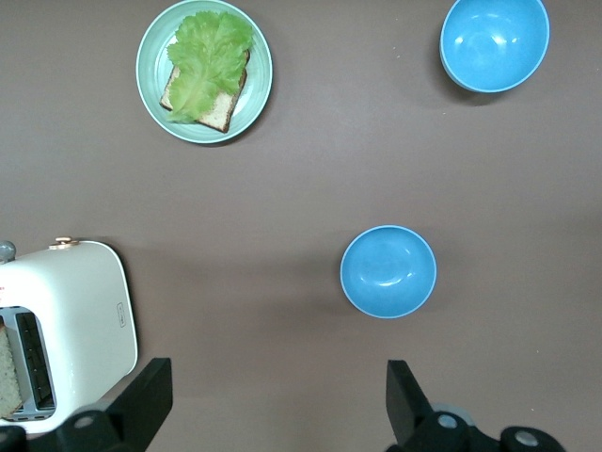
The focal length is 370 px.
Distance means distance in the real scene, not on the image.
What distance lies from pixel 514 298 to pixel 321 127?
1.286ft

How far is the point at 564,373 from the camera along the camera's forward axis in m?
0.563

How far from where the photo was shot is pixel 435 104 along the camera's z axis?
20.52 inches

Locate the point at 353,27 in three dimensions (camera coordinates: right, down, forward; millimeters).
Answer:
(70, -288, 515)

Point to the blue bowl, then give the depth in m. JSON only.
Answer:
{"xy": [388, 271], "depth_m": 0.554}

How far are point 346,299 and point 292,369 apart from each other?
0.148 meters

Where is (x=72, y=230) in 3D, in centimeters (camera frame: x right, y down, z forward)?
(-37.6, 0.0, 58.8)

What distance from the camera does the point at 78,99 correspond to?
557mm

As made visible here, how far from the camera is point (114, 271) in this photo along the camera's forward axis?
1.835 ft

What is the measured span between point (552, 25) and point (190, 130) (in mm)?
528

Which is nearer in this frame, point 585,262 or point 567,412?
point 585,262

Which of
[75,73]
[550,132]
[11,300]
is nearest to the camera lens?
[11,300]

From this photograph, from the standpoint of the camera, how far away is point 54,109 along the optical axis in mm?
562

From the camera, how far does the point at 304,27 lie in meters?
0.520

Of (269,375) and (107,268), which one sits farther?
(269,375)

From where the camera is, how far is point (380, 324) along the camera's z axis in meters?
0.573

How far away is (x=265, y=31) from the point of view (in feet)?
1.723

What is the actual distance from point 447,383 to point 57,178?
0.703m
